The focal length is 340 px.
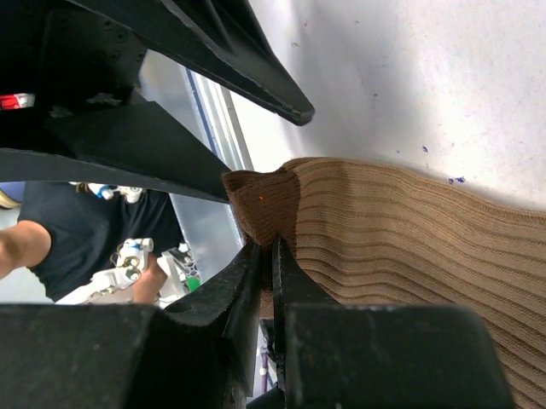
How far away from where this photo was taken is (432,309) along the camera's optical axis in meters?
0.034

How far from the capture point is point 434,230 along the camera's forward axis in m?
0.120

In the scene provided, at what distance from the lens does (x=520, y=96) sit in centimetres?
9.0

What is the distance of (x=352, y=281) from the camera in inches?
5.98

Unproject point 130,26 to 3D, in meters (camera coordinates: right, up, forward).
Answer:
(-0.041, 0.049, 0.092)

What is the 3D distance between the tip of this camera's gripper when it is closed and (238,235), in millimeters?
214

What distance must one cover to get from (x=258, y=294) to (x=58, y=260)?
1.073 metres

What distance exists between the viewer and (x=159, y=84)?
0.509 meters

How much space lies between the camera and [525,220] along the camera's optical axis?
96 mm

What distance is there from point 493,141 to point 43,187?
45.98 inches

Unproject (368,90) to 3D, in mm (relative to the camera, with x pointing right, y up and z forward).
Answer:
(36, 46, 138)

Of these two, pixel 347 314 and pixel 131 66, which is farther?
pixel 131 66

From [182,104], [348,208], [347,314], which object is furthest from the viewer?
[182,104]

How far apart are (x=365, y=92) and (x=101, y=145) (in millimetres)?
109

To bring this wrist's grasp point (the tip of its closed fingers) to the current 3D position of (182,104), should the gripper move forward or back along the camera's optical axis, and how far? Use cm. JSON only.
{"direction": "forward", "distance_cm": 27.0}

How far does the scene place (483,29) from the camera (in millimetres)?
93

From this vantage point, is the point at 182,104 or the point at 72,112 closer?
the point at 72,112

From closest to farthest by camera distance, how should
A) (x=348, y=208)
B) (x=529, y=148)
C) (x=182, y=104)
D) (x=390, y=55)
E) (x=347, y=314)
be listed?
(x=347, y=314), (x=529, y=148), (x=390, y=55), (x=348, y=208), (x=182, y=104)

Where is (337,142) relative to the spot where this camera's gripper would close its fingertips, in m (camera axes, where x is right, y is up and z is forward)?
(0.034, 0.048, 0.018)

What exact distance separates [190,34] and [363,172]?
84 mm

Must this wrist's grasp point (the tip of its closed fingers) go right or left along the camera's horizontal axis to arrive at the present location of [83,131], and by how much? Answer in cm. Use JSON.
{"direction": "left", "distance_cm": 7.1}

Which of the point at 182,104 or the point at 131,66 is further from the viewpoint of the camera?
the point at 182,104

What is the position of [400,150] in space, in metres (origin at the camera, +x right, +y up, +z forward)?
(0.048, 0.021, 0.133)

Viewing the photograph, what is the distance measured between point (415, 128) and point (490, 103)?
29mm

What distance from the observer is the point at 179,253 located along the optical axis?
0.920m

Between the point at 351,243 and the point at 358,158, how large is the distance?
40 millimetres

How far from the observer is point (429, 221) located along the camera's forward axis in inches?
4.79
